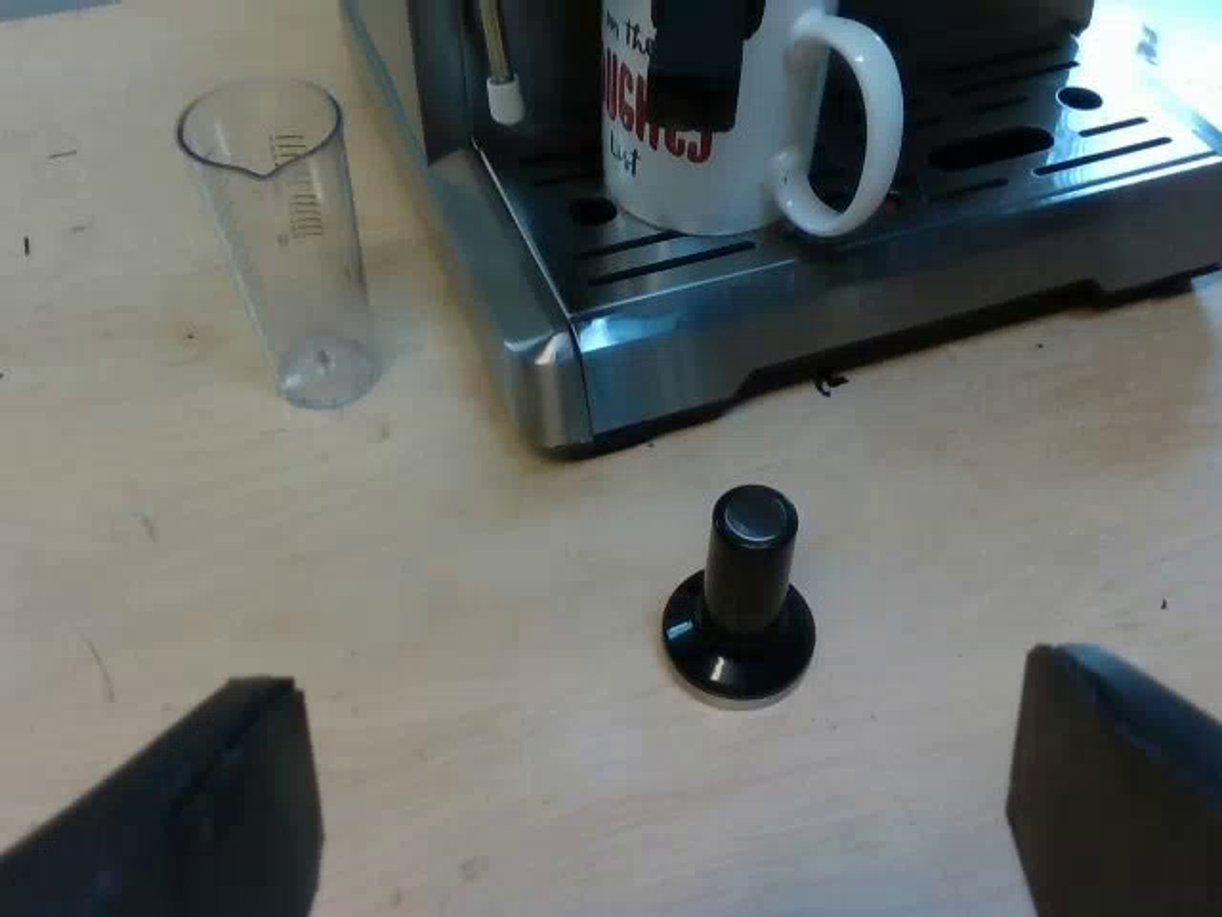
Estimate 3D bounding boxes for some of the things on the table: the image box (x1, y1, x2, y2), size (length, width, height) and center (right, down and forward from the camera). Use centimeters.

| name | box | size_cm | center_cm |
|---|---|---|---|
| black coffee tamper | [663, 485, 815, 701] | [4.8, 3.6, 7.0] | [4.1, 4.2, 34.9] |

